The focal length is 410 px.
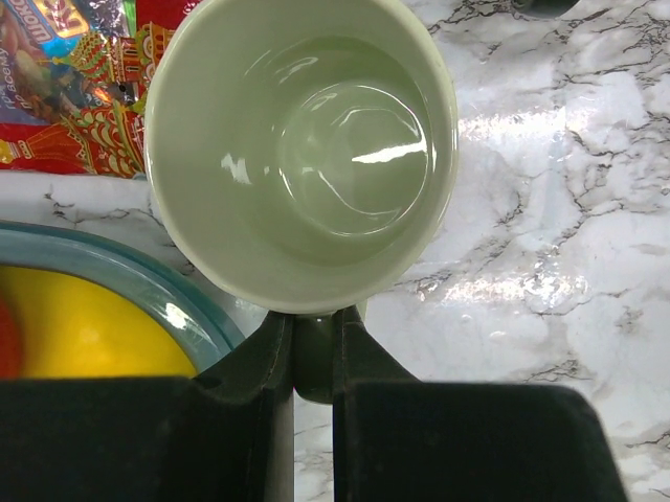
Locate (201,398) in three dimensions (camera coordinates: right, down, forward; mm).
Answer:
(-12, 12, 35)

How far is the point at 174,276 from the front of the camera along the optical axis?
14.1cm

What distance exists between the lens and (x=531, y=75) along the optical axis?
0.205 metres

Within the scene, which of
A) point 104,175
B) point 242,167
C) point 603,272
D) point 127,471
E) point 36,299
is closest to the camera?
point 127,471

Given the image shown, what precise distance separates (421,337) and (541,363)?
0.073 m

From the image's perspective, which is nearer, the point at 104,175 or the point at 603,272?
the point at 104,175

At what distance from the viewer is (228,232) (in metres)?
0.126

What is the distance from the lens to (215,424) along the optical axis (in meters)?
0.038

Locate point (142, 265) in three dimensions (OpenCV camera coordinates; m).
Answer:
(-0.066, 0.003, 0.138)

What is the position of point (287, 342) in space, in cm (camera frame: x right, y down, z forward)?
(-1.2, 2.1, 10.1)

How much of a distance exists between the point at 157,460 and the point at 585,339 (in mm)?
258

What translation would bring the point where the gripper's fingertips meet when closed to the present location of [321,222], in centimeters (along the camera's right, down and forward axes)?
(0.0, -3.2, 0.7)

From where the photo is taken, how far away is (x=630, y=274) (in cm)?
22.6

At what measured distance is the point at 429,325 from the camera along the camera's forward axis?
0.230 metres

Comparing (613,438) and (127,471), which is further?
(613,438)

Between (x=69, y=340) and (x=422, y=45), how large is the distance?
0.562 feet

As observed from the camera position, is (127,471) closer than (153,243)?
Yes

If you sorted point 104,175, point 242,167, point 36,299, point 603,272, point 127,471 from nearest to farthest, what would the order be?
point 127,471 → point 242,167 → point 36,299 → point 104,175 → point 603,272

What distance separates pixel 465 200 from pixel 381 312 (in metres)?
0.075

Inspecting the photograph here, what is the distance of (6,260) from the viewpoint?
134 mm

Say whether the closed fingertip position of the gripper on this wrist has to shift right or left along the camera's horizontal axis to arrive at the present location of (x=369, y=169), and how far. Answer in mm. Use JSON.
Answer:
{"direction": "right", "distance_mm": 18}

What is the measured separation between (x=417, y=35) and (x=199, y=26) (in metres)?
0.055

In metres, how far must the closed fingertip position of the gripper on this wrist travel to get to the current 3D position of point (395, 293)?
0.086

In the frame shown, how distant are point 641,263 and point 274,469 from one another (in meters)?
0.241

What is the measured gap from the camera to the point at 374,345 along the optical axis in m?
0.098

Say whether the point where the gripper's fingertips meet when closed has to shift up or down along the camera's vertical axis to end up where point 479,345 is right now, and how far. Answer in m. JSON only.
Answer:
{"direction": "down", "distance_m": 0.032}

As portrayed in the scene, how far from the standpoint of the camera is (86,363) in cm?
16.9
